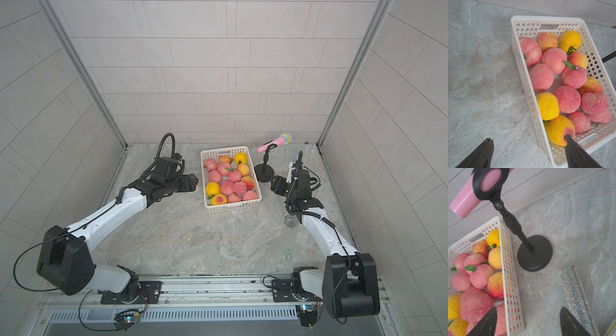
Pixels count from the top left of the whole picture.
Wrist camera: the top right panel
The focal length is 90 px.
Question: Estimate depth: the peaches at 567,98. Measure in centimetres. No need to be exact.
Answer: around 24 cm

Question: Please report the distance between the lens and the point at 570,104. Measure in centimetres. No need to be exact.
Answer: around 24 cm

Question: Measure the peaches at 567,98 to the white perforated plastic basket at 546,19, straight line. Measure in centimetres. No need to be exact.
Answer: around 21 cm

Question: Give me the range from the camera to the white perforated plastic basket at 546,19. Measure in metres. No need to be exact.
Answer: around 0.27 m

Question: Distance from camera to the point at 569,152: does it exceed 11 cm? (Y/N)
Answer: N

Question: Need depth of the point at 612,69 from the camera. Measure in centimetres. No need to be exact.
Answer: around 42 cm

